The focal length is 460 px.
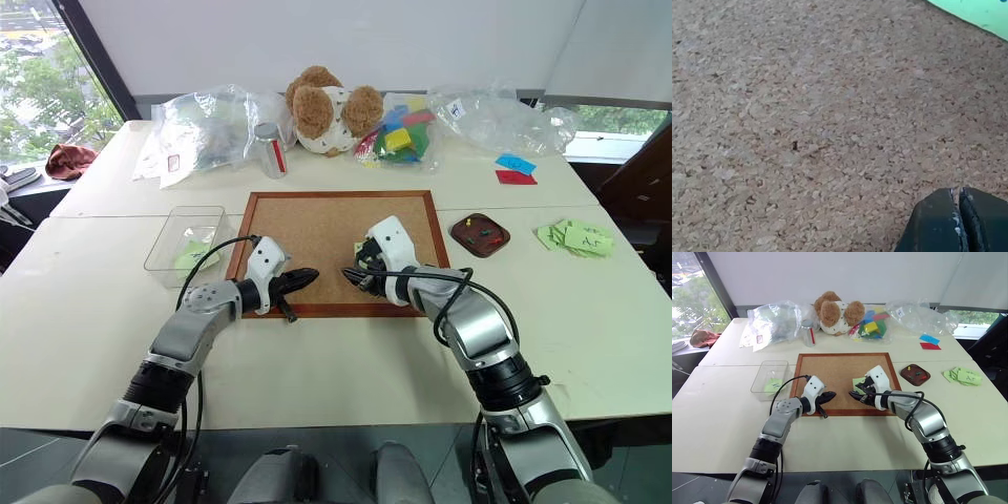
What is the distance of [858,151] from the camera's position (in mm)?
120

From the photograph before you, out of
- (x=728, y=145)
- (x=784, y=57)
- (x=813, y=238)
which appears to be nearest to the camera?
(x=813, y=238)

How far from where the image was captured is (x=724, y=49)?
152 mm

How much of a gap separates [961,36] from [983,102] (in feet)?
0.104

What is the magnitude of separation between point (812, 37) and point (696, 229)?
0.073m

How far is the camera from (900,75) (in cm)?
14.0

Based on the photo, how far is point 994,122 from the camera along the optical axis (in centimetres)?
12.4

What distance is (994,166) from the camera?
11.4cm

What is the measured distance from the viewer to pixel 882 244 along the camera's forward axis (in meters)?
0.101

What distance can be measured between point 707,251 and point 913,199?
1.89 inches

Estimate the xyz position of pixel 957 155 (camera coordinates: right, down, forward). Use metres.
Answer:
(0.031, 0.008, 0.117)

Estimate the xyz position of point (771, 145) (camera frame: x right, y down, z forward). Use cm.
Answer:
(-1.8, 0.5, 12.4)

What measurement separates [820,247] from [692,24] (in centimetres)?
9.5

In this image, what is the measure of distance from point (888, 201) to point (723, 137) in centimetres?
4.8

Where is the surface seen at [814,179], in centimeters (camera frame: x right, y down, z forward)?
(-0.6, 1.3, 11.6)

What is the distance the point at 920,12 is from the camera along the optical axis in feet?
0.532

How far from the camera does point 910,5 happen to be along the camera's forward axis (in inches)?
6.51

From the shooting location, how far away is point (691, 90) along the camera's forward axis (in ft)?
0.461

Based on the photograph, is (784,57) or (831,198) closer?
(831,198)

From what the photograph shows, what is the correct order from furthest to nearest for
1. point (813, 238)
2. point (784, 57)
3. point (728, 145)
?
point (784, 57) → point (728, 145) → point (813, 238)

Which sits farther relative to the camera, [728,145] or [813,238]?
[728,145]

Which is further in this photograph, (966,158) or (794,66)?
(794,66)

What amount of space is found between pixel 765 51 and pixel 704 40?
0.069 feet
